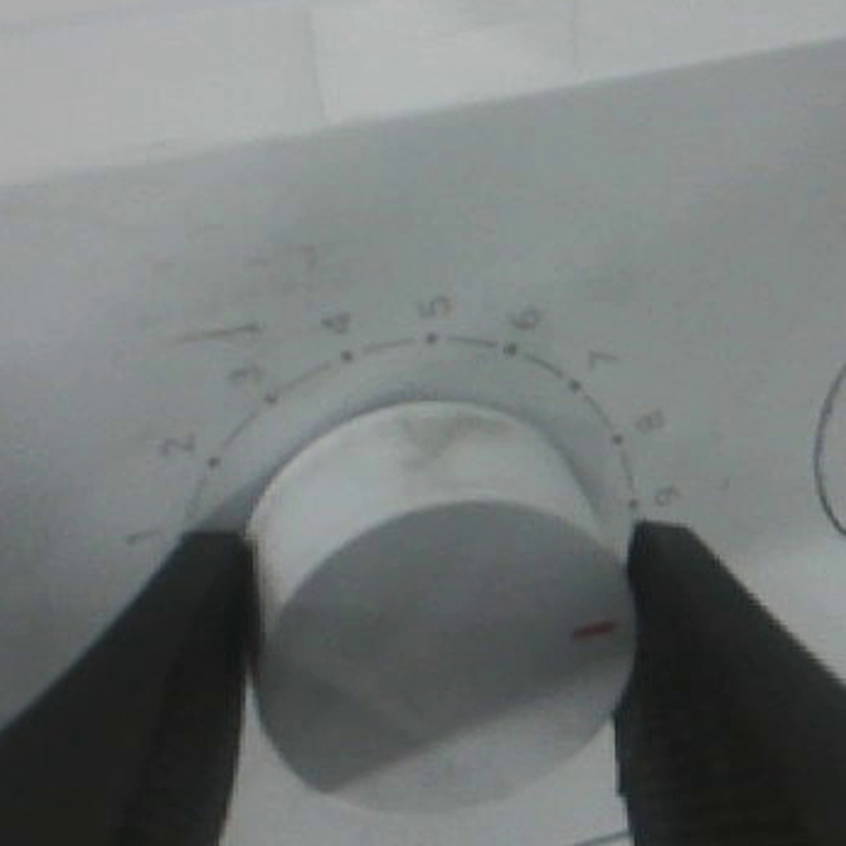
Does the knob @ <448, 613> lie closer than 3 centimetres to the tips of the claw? Yep
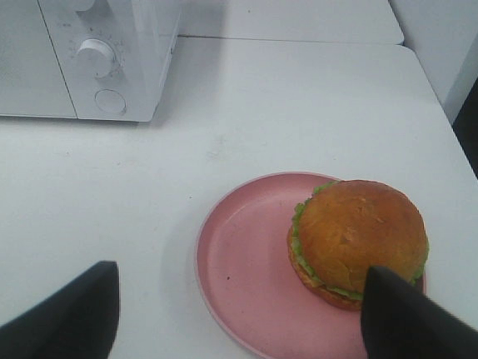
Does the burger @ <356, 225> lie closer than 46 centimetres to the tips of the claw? Yep
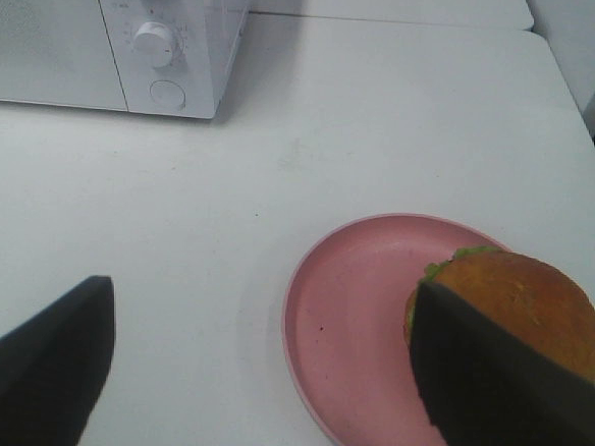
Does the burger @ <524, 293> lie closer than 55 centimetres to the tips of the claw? Yep
